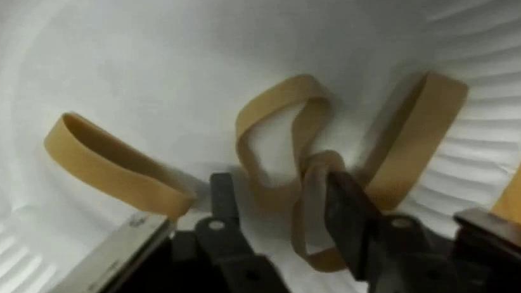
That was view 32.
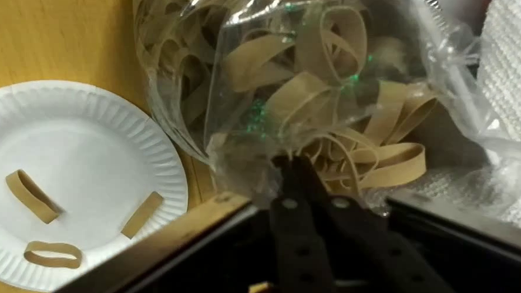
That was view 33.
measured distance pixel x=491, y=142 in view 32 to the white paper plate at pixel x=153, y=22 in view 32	0.120 meters
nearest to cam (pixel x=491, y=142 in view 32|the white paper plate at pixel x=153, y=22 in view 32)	The white paper plate at pixel x=153, y=22 in view 32
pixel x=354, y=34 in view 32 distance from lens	0.152 meters
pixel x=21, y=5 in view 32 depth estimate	0.134 meters
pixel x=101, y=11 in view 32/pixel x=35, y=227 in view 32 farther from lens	Pixel x=35, y=227 in view 32
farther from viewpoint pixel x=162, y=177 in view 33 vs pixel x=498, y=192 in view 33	Pixel x=162, y=177 in view 33
